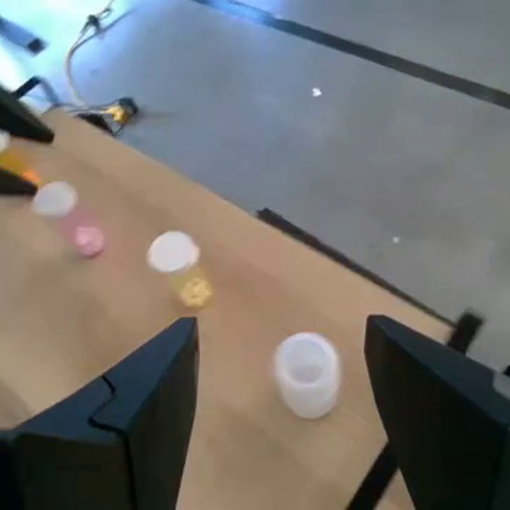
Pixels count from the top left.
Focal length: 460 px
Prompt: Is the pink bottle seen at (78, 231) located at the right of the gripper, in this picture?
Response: nope

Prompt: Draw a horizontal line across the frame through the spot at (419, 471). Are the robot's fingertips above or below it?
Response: above

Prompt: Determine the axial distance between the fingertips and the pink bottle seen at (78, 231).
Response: 23.0 centimetres

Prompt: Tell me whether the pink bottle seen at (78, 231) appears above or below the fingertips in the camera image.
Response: above

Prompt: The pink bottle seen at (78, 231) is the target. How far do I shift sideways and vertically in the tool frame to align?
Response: left 13.6 centimetres, then down 4.8 centimetres

